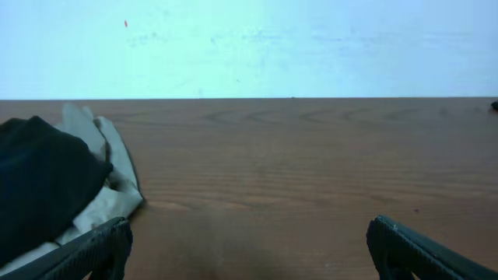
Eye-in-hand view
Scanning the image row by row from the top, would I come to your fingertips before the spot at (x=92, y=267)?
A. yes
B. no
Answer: A
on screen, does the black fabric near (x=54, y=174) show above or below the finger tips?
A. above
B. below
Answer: A
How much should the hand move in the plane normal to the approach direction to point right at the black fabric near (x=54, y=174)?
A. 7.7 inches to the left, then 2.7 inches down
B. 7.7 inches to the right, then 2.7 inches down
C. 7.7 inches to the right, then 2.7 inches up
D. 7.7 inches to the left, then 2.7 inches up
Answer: A
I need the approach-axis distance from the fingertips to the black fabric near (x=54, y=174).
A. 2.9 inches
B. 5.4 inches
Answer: B
